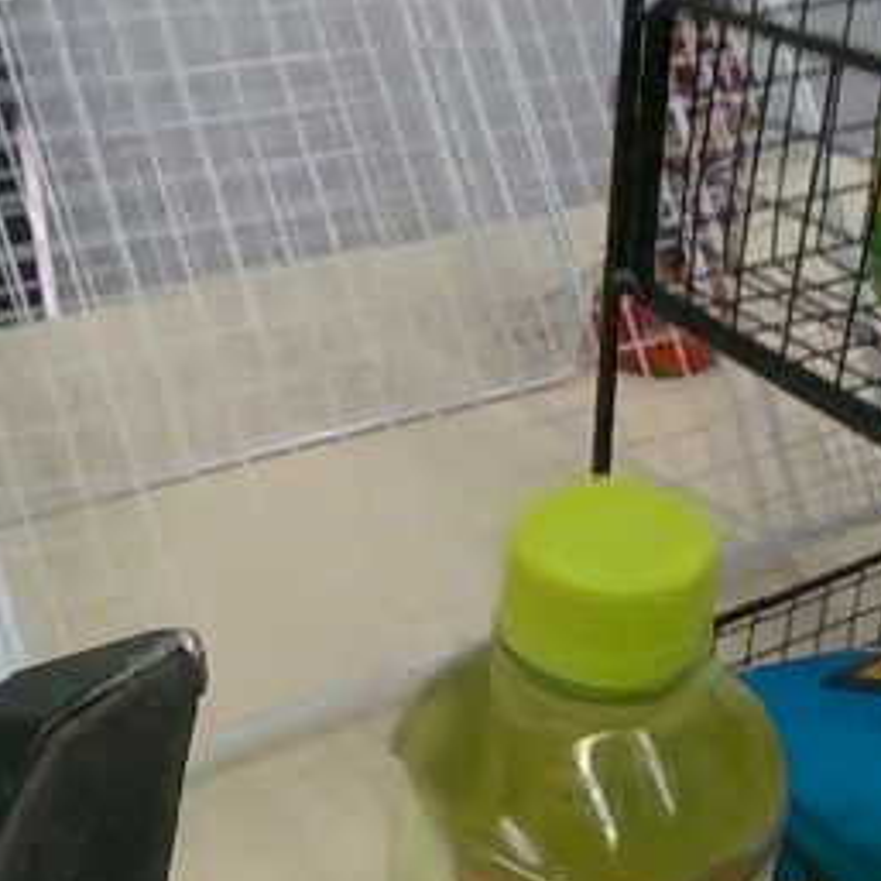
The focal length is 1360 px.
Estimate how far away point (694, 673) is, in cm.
19.4
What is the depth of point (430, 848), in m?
0.204
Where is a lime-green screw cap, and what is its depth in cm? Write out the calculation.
Pixel: (608, 560)
Endpoints: (599, 690), (619, 482)
Size in the image = sqrt((619 - 599)^2 + (690 - 482)^2) = 209 px
True size ≈ 3.1 cm
Depth = focal length * true size / size in the image = 1360 * 3.1 / 209 = 20.2 cm
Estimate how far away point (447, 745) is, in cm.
20.1
